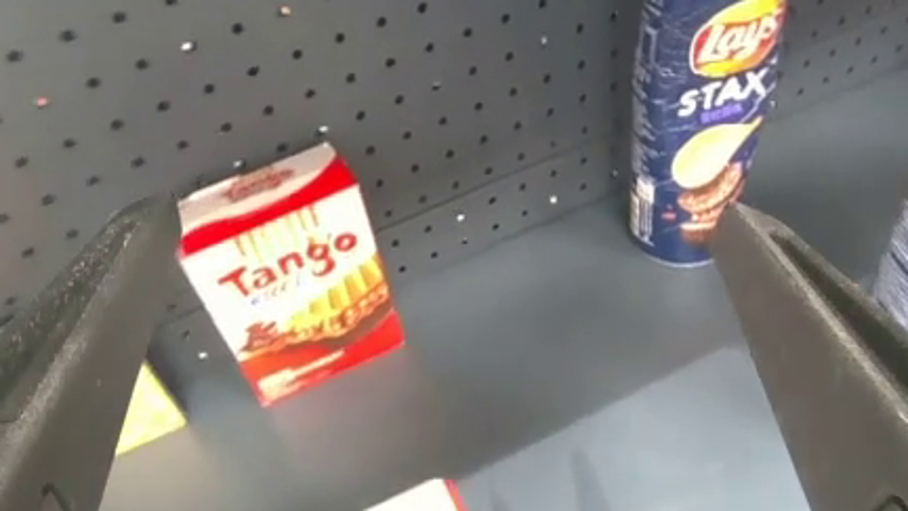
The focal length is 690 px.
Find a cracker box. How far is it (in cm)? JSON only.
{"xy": [280, 261], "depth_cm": 37.9}
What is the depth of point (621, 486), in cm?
36.2
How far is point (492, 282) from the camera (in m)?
0.49
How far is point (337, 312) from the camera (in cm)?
42.1
